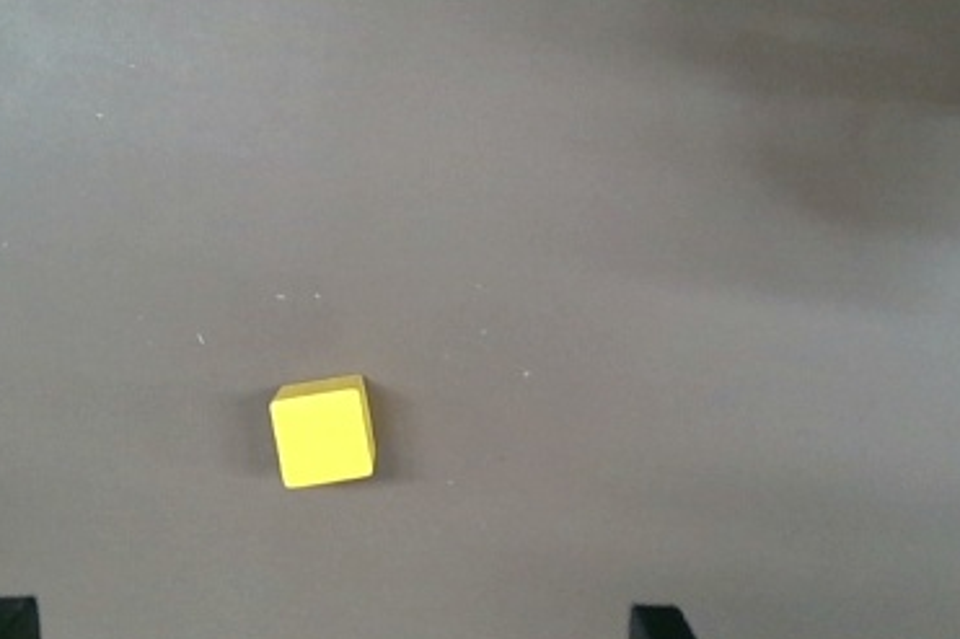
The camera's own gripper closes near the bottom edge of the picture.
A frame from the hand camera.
[request] how much do we shift the wrist sideways to center the fingers on the yellow block at [319, 417]
Use millimeters. Tell me briefly.
[reply] 35 mm to the left or so.
